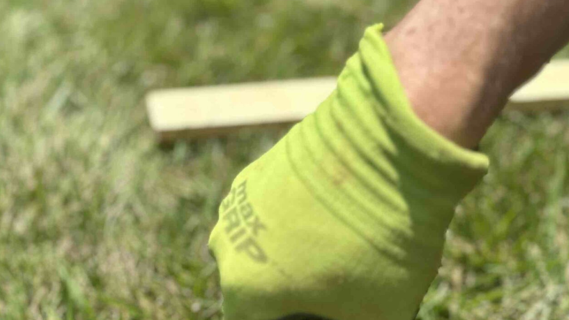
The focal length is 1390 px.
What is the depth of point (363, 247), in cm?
56.8
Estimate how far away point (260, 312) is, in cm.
58.7
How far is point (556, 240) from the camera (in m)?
0.961
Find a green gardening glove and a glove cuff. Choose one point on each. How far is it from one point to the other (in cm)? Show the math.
Green gardening glove: at (335, 239), depth ≈ 56.8 cm
Glove cuff: at (384, 157), depth ≈ 56.3 cm
Offset in the image plane ≈ 3.9 cm
Depth offset = 56.8 − 56.3 = 0.5 cm
Distance = √(offset in the image plane² + depth offset²) = √(3.9² + 0.5²) = 3.9 cm
